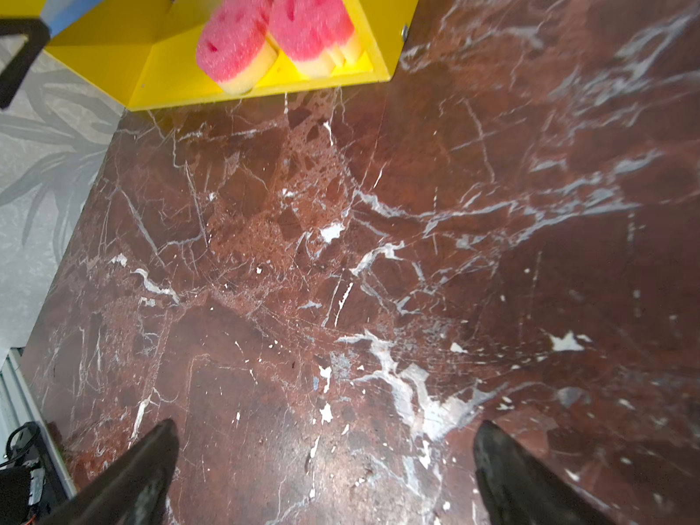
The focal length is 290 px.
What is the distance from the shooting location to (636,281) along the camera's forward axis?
0.153m

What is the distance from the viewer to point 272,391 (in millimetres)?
224

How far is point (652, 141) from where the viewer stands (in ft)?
0.540

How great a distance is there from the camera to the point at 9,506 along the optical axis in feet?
0.944

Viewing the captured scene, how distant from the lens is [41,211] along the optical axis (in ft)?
1.631

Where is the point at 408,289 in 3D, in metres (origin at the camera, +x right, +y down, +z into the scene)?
(0.037, 0.017, 0.199)

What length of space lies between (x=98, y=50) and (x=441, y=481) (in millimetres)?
678

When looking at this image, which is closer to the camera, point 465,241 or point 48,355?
point 465,241

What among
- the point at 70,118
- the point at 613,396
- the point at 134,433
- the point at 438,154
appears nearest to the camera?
the point at 613,396

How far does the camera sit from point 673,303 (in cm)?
14.6

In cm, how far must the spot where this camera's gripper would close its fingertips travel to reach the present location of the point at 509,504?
5.5

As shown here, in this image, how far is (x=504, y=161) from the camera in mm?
194

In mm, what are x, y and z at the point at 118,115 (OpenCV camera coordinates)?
(-476, -283, 564)

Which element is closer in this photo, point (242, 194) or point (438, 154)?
point (438, 154)

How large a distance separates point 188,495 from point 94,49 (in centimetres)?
60.0

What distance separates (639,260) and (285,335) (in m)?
0.211

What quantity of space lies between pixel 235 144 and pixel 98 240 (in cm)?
30.4

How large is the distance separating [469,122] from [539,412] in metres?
0.168

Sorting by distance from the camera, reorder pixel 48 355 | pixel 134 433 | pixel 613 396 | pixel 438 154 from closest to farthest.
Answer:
pixel 613 396
pixel 438 154
pixel 134 433
pixel 48 355

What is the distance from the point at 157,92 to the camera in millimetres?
443

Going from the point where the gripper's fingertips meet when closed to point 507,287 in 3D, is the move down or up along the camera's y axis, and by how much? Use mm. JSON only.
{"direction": "up", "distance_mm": 38}

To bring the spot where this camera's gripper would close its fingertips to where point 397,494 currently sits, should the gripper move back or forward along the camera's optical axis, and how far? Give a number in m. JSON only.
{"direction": "forward", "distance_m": 0.077}

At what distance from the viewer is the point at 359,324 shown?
207 mm

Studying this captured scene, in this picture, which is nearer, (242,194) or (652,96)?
(652,96)

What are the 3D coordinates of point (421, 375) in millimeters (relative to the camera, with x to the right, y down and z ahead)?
(42, 63, 182)

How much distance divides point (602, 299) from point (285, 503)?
8.60 inches

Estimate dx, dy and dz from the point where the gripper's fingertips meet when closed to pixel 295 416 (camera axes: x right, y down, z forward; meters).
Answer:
(-0.030, 0.053, 0.117)
